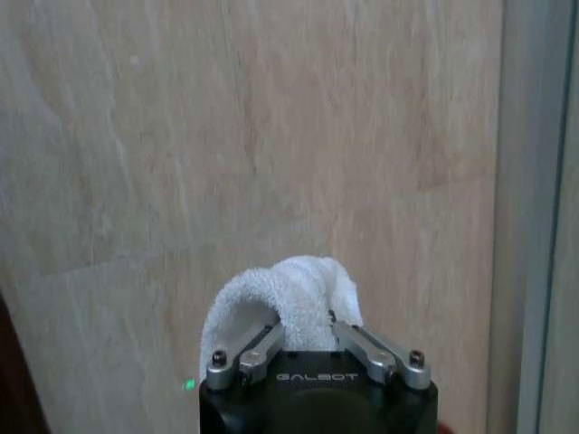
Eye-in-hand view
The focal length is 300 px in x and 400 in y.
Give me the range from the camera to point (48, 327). 0.282 m
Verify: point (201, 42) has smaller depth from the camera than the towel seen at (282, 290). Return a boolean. False
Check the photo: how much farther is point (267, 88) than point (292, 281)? 0.086 m
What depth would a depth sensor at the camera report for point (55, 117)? 0.247 m
